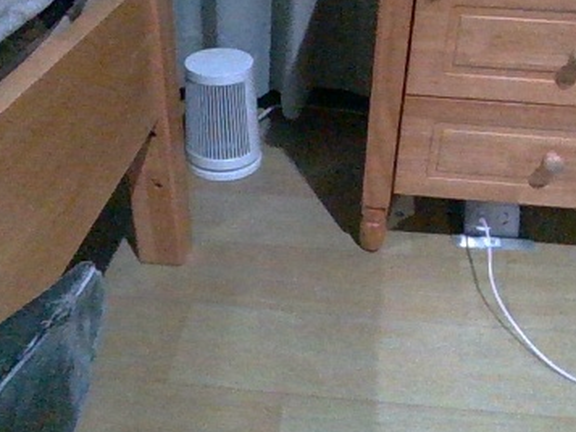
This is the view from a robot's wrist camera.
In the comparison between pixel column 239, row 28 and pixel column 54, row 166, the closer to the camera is pixel column 54, row 166.
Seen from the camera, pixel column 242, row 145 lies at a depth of 97.7 cm.
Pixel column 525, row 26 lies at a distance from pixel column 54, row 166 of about 51.1 cm.
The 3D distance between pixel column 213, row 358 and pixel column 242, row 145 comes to 34.5 cm.
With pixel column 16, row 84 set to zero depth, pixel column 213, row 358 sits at 33.6 cm.
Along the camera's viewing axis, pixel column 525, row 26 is 68.5 cm out.
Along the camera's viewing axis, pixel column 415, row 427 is 69.1 cm out.
